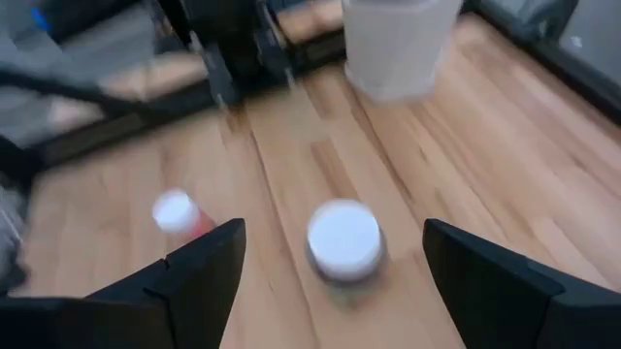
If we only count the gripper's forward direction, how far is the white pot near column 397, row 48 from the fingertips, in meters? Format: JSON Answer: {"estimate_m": 0.281}
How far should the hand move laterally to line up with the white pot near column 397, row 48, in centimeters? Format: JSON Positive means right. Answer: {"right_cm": 9.0}
